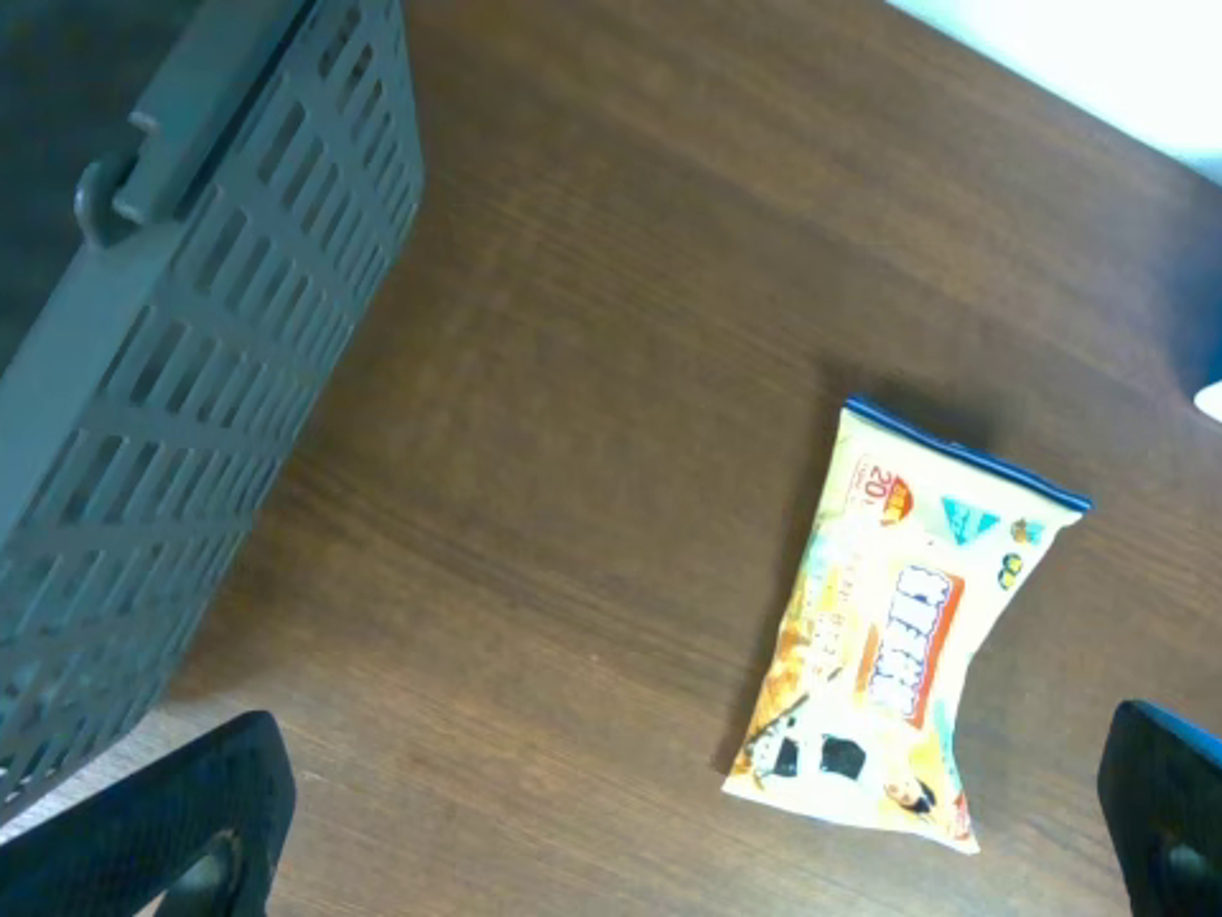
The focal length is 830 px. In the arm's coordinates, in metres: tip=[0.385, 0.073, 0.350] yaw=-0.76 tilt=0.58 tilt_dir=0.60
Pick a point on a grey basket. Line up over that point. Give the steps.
Grey basket: at (103, 398)
Going straight down, the gripper lands at: (608, 593)
Gap right in the picture ≈ -0.141 m
Gap up in the picture ≈ 0.062 m
Picture right, in the arm's axes = (cos(yaw), sin(yaw)) = (cos(-0.76), sin(-0.76)) = (0.725, -0.689)
Picture up, in the arm's axes = (-sin(yaw), cos(yaw)) = (0.689, 0.725)
Move = gap right × picture right + gap up × picture up = -0.141 × (0.725, -0.689) + 0.062 × (0.689, 0.725) = (-0.060, 0.142) m
Goal = tip + move = (0.385, 0.073) + (-0.060, 0.142) = (0.325, 0.215) m
Length of the move = √((-0.060)² + 0.142²) = 0.154 m
Lined up before the move (within 0.02 m)? 0.154 ≥ 0.02, so no
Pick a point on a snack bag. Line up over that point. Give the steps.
Snack bag: at (940, 520)
Going straight down, the gripper lands at: (608, 593)
Gap right in the picture ≈ 0.171 m
Gap up in the picture ≈ 0.041 m
Picture right, in the arm's axes = (cos(yaw), sin(yaw)) = (cos(-0.76), sin(-0.76)) = (0.725, -0.689)
Picture up, in the arm's axes = (-sin(yaw), cos(yaw)) = (0.689, 0.725)
Move = gap right × picture right + gap up × picture up = 0.171 × (0.725, -0.689) + 0.041 × (0.689, 0.725) = (0.152, -0.088) m
Goal = tip + move = (0.385, 0.073) + (0.152, -0.088) = (0.537, -0.015) m
Length of the move = √(0.152² + (-0.088)²) = 0.176 m
Lined up before the move (within 0.02 m)? 0.176 ≥ 0.02, so no
